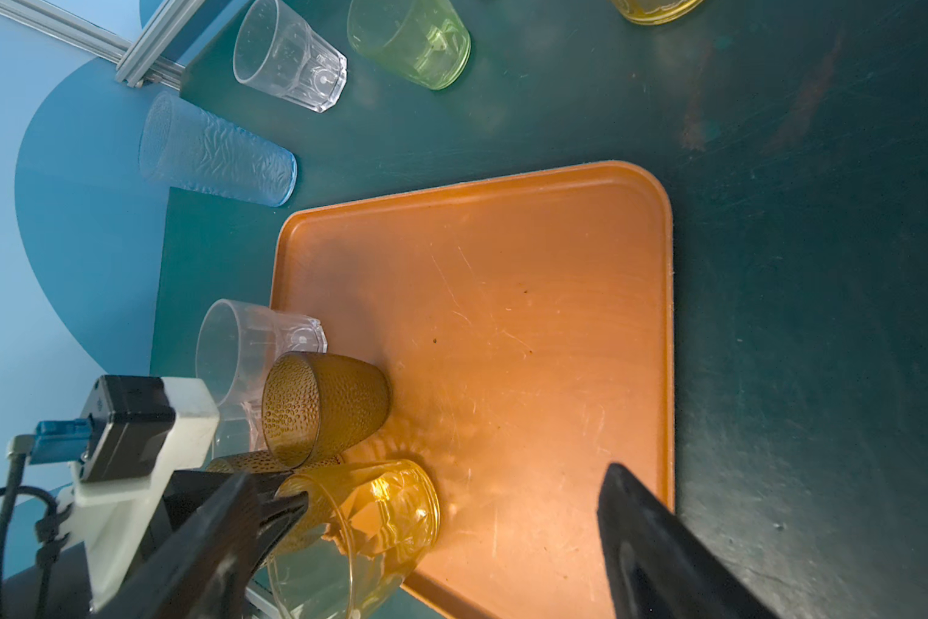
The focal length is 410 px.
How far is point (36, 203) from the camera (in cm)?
63.7
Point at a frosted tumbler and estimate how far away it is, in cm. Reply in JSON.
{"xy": [286, 62], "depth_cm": 39.1}
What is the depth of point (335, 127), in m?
0.443
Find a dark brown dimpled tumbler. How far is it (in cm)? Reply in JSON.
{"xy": [326, 394], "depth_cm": 27.2}
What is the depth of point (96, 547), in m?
0.182
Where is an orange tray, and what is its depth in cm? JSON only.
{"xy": [497, 288], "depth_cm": 28.5}
